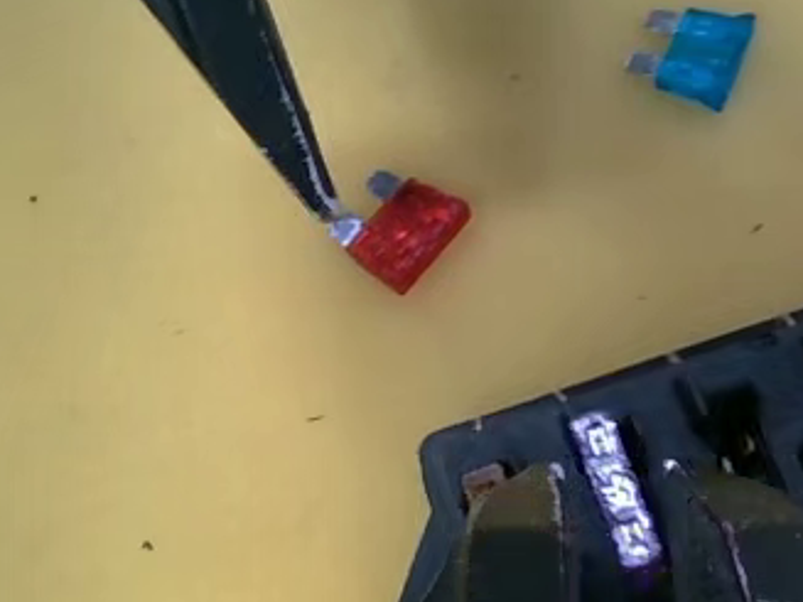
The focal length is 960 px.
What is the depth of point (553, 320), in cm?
15.4
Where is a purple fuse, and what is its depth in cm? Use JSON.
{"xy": [597, 441], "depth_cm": 12.0}
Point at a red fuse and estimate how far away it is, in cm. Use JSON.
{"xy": [418, 219], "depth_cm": 15.8}
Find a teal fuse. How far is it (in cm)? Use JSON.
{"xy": [708, 45], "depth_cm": 16.8}
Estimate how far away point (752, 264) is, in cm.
15.6
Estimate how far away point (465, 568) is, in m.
0.07
